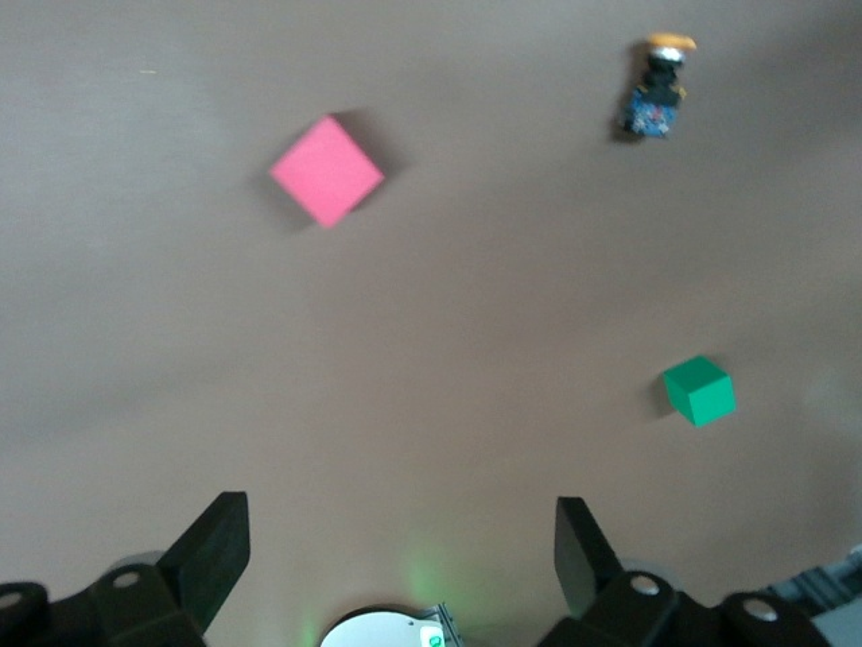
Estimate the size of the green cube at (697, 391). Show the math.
Real size ~ 6.8 cm
Edges: (671, 404), (728, 377)
Apparent size = sqrt((728 - 671)**2 + (404 - 377)**2) = 63 px
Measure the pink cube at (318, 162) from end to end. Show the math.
Real size ~ 6.1 cm
Edges: (297, 141), (357, 201)
Apparent size = sqrt((357 - 297)**2 + (201 - 141)**2) = 85 px
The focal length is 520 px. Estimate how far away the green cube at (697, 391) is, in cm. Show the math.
Depth = focal length * real size / apparent size = 520 * 6.8 / 63 = 56.1 cm
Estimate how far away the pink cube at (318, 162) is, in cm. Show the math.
Depth = focal length * real size / apparent size = 520 * 6.1 / 85 = 37.3 cm
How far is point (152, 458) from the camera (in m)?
0.530
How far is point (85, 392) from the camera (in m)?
0.490
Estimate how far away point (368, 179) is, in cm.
39.9
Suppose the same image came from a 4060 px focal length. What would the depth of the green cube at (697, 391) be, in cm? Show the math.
Depth = focal length * real size / apparent size = 4060 * 6.8 / 63 = 438.2 cm
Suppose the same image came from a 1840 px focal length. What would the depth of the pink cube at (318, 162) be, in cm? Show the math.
Depth = focal length * real size / apparent size = 1840 * 6.1 / 85 = 132.0 cm
